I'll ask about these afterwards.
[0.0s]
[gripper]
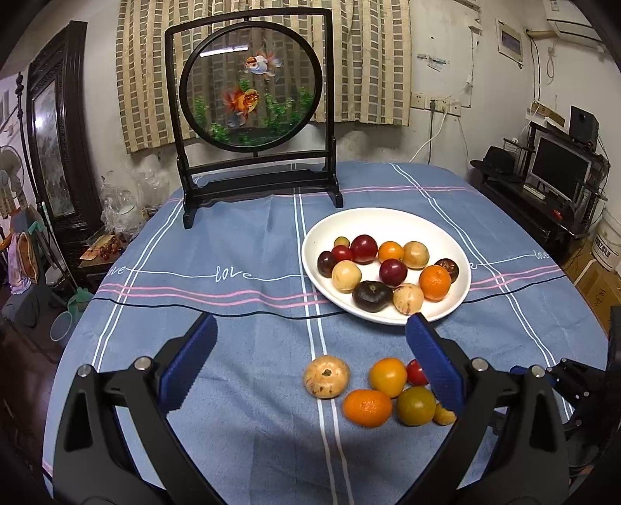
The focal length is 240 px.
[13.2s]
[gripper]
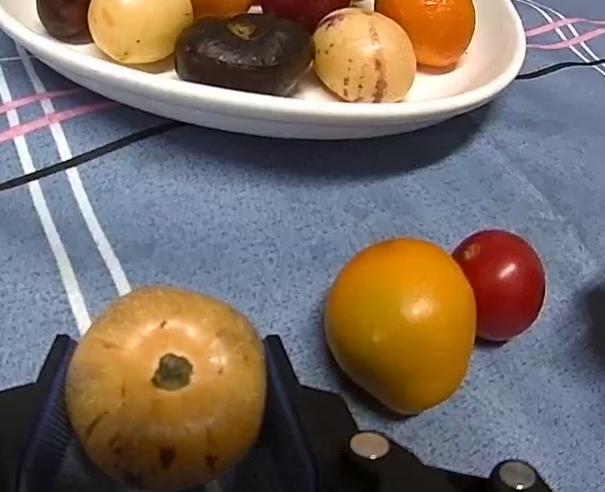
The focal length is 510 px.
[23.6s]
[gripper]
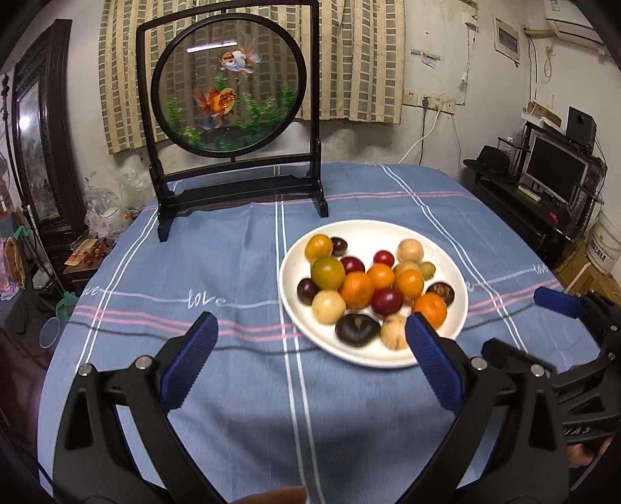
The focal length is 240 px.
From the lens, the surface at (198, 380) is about 21 cm away.
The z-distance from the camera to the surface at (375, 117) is 91 cm.
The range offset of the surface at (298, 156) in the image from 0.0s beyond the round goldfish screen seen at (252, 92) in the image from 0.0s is 10 cm.
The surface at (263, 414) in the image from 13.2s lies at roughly 11 cm from the camera.
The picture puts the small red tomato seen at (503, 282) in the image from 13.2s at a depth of 13 cm.
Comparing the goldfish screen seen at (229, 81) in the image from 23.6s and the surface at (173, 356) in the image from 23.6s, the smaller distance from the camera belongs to the surface at (173, 356) in the image from 23.6s.
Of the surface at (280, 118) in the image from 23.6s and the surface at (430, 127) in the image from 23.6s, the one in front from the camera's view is the surface at (280, 118) in the image from 23.6s.
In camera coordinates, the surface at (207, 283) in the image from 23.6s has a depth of 32 cm.
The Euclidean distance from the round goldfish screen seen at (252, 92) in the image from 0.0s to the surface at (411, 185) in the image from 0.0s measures 44 cm.
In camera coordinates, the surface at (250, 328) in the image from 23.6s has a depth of 27 cm.
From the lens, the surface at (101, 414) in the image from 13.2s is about 9 cm away.
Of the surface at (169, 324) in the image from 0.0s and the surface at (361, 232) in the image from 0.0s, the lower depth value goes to the surface at (169, 324) in the image from 0.0s.
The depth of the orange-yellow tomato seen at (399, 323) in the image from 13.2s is 11 cm.
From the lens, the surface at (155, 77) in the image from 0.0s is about 73 cm away.
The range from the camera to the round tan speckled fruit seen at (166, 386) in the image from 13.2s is 9 cm.
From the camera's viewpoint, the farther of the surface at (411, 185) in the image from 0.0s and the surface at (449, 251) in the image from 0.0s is the surface at (411, 185) in the image from 0.0s.
